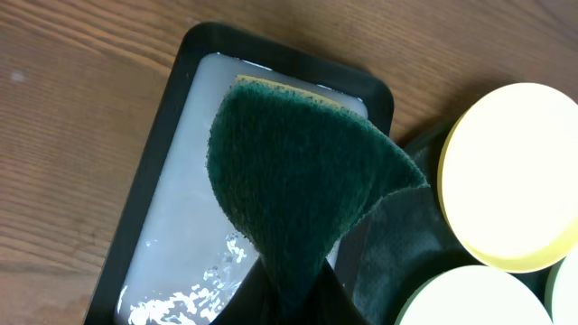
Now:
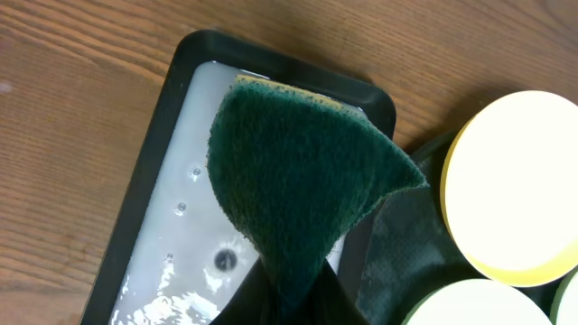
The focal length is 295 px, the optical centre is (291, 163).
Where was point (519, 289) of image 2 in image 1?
[514, 275]
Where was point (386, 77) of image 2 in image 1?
[384, 69]
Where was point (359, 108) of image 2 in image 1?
[359, 99]
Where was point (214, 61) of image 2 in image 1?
[218, 53]
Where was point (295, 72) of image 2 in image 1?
[297, 63]
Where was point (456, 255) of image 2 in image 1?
[453, 241]
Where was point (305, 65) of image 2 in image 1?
[307, 56]
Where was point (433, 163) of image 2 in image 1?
[430, 153]
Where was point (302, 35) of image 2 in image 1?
[303, 29]
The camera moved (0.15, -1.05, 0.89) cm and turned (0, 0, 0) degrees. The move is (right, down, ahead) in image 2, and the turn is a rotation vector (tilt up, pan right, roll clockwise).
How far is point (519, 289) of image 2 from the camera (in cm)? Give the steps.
Same point in image 1: (514, 275)
Lens distortion: small
With the camera's turn undone = (514, 275) rotated by (0, 0, 0) degrees = (514, 275)
Shift in y = 275 - 289 = -14 px
Pixels from centre = 275 - 163 = 112 px
Depth = (focal length · move down - pixels from centre · move ahead) / shift = (295 · (-1.05) - 112 · 0.89) / (-14) = (-309.75 - 99.68) / (-14) = -409.43 / (-14) = 29.2 cm
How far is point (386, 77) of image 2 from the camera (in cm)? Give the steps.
Same point in image 1: (384, 69)
Lens distortion: small
With the camera's turn undone = (384, 69) rotated by (0, 0, 0) degrees = (384, 69)
Shift in y = 69 - 77 = -8 px, too small to triangulate
Estimated depth ≈ 30.1 cm
